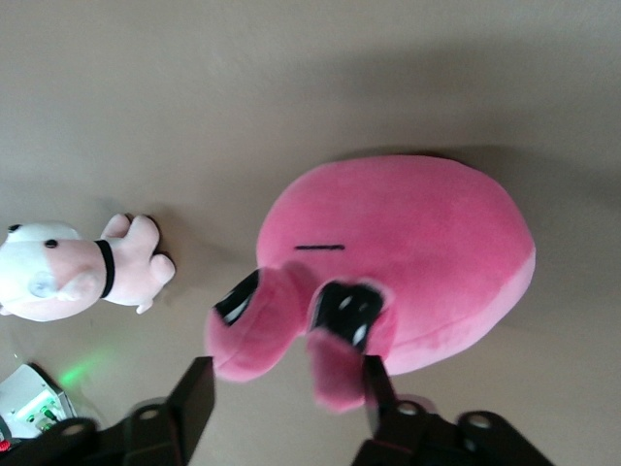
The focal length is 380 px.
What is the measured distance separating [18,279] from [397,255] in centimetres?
38.8

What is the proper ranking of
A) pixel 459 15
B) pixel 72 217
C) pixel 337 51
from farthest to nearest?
pixel 72 217 > pixel 337 51 > pixel 459 15

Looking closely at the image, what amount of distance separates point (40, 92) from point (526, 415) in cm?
68.4

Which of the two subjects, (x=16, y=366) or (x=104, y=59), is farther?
(x=16, y=366)

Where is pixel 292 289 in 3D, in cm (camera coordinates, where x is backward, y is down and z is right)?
(-18.6, 2.7, -1.0)

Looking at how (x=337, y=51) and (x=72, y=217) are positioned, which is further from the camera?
(x=72, y=217)

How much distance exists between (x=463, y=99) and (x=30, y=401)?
1.191 m

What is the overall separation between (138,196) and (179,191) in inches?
3.22

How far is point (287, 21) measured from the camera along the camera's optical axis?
11.85 inches

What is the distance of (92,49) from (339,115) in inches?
12.08

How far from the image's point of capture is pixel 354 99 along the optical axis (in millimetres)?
302

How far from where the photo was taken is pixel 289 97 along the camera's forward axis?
32.8 cm

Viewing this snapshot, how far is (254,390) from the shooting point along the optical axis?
55.2 centimetres

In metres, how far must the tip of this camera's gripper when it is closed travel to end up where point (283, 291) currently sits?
0.038

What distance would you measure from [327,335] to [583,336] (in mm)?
257

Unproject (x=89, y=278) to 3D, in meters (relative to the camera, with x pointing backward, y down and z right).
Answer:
(-0.398, 0.046, -0.238)

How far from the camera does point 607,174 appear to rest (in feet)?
0.801

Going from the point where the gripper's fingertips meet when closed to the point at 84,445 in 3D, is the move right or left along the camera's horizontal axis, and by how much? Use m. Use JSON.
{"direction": "left", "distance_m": 0.050}

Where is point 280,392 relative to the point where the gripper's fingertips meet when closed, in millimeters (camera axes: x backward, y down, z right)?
(-359, 161, -34)

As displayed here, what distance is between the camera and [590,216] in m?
0.259

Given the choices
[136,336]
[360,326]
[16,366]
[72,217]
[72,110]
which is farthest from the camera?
[16,366]

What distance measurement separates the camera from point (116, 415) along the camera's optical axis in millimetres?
877

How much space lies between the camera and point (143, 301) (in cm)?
50.5

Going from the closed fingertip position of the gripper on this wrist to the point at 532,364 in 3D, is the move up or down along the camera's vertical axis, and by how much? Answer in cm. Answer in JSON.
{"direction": "down", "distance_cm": 5.4}

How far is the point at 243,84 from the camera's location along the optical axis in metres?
0.345

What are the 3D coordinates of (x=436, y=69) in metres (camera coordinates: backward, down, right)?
(-0.265, -0.117, 0.088)

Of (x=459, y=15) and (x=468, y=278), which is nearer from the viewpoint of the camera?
(x=468, y=278)
